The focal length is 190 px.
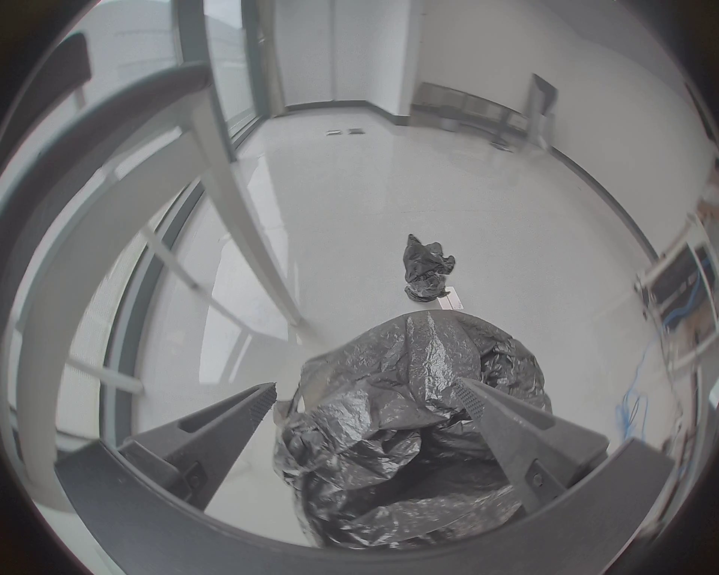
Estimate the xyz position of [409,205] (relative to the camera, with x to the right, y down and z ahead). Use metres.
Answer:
(0.186, -0.302, 0.669)

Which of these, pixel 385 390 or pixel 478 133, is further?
pixel 478 133

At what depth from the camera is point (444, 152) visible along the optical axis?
1.044m

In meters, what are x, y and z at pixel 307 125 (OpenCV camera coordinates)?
(-0.459, -1.437, 1.368)

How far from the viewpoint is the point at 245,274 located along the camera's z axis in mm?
498

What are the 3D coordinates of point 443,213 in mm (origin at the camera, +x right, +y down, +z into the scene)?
(308, -274, 652)

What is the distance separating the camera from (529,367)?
0.146m

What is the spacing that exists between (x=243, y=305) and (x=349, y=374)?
16.39 inches

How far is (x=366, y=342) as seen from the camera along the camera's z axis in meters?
0.157

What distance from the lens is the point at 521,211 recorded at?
0.720m

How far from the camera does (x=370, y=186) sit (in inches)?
28.92

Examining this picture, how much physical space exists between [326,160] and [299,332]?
0.893 m

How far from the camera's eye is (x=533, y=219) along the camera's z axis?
697 millimetres

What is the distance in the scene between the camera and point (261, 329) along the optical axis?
41.3cm

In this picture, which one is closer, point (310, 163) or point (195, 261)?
point (195, 261)

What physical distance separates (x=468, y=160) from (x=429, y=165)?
1.321 ft

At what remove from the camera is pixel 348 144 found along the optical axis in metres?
1.039

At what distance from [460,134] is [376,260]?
194.1 cm

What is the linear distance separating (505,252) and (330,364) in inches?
27.06

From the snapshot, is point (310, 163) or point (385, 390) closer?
point (385, 390)

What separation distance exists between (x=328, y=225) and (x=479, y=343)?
1.795 feet

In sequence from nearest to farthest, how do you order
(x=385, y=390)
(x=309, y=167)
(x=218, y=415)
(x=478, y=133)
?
(x=218, y=415)
(x=385, y=390)
(x=309, y=167)
(x=478, y=133)

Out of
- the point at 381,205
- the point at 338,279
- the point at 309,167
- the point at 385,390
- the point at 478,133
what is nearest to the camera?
the point at 385,390
